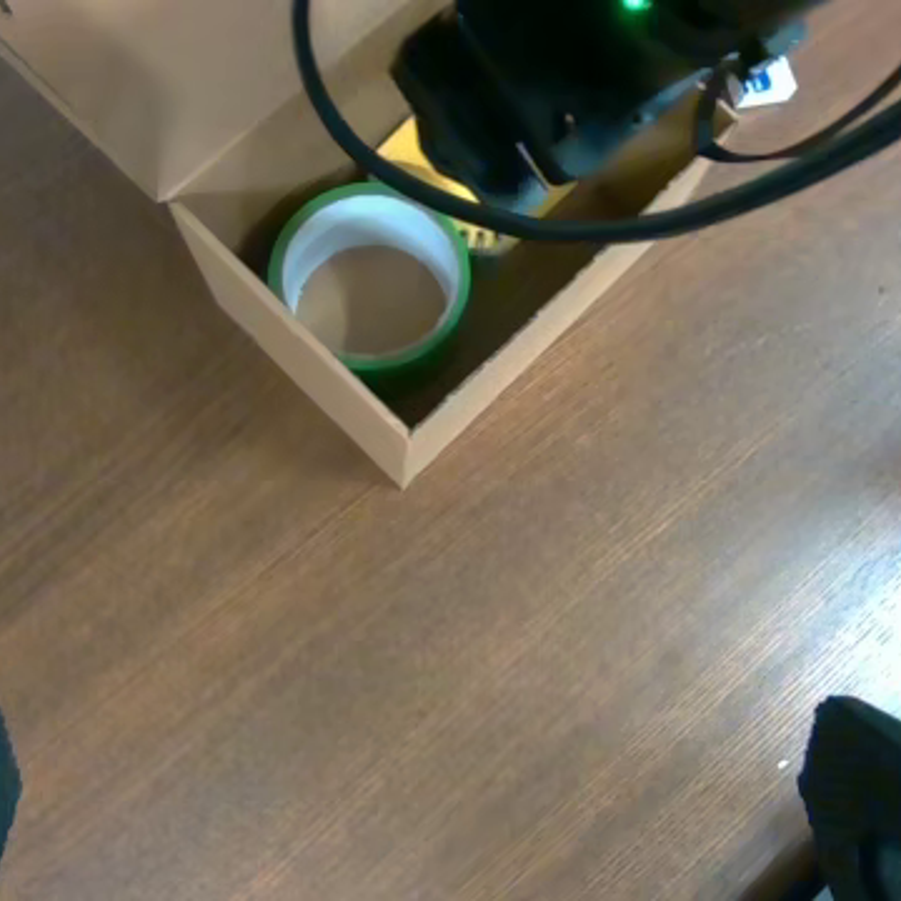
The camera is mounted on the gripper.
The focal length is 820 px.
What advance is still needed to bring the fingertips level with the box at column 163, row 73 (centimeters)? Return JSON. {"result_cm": 29.6}
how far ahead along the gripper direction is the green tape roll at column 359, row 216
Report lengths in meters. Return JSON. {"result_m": 0.326}
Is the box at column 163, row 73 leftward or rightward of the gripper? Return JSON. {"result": "left"}
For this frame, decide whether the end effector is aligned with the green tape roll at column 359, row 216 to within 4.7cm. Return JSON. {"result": true}
